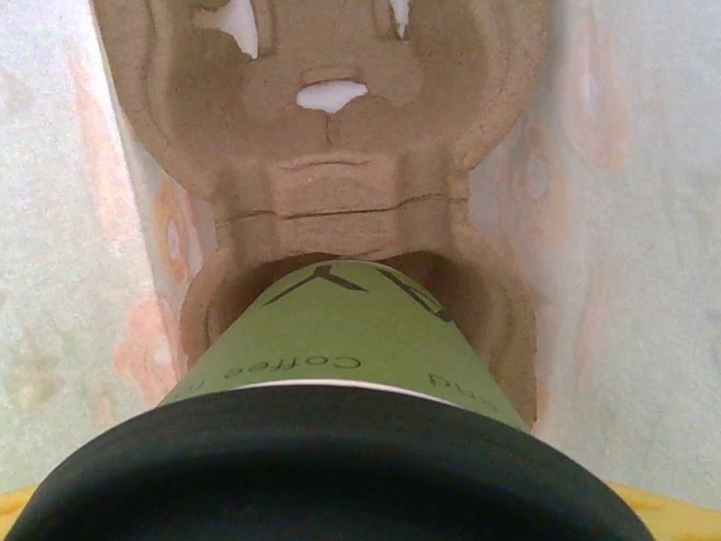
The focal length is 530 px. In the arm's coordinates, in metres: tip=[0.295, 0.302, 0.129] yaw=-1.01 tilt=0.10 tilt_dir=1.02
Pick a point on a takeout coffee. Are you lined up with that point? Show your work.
Takeout coffee: at (348, 338)
Where the gripper would land: (327, 293)
Offset right in the image ≈ 0.005 m
Offset up in the image ≈ 0.029 m, after correcting for the viewing angle (in raw pixels, the point is below the landing spot)
Image right, in the arm's axes = (cos(yaw), sin(yaw)) = (cos(-1.01), sin(-1.01)) = (0.532, -0.847)
Image up, in the arm's axes = (-sin(yaw), cos(yaw)) = (0.847, 0.532)
Move = offset right · image right + offset up · image up = 0.005 · (0.532, -0.847) + 0.029 · (0.847, 0.532) = (0.027, 0.011) m
New position = tip + move = (0.295, 0.302) + (0.027, 0.011) = (0.322, 0.313) m
Length of the move = √(0.027² + 0.011²) = 0.029 m
Lined up (within 0.02 m)? 0.029 ≥ 0.02, so no
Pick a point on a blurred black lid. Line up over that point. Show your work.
Blurred black lid: at (328, 521)
Where the gripper would land: (327, 293)
Offset right in the image ≈ 0.003 m
Offset up in the image ≈ 0.025 m, after correcting for the viewing angle (in raw pixels, the point is below the landing spot)
Image right, in the arm's axes = (cos(yaw), sin(yaw)) = (cos(-1.01), sin(-1.01)) = (0.532, -0.847)
Image up, in the arm's axes = (-sin(yaw), cos(yaw)) = (0.847, 0.532)
Move = offset right · image right + offset up · image up = 0.003 · (0.532, -0.847) + 0.025 · (0.847, 0.532) = (0.023, 0.011) m
New position = tip + move = (0.295, 0.302) + (0.023, 0.011) = (0.318, 0.313) m
Length of the move = √(0.023² + 0.011²) = 0.025 m
Already lined up (within 0.02 m)? 0.025 ≥ 0.02, so no
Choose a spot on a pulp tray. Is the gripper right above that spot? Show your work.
Pulp tray: at (328, 126)
Where the gripper would land: (327, 293)
Offset right in the image ≈ 0.001 m
Offset up in the image ≈ 0.057 m
Image right, in the arm's axes = (cos(yaw), sin(yaw)) = (cos(-1.01), sin(-1.01)) = (0.532, -0.847)
Image up, in the arm's axes = (-sin(yaw), cos(yaw)) = (0.847, 0.532)
Move = offset right · image right + offset up · image up = 0.001 · (0.532, -0.847) + 0.057 · (0.847, 0.532) = (0.049, 0.029) m
New position = tip + move = (0.295, 0.302) + (0.049, 0.029) = (0.344, 0.331) m
Length of the move = √(0.049² + 0.029²) = 0.057 m
Lined up (within 0.02 m)? 0.057 ≥ 0.02, so no
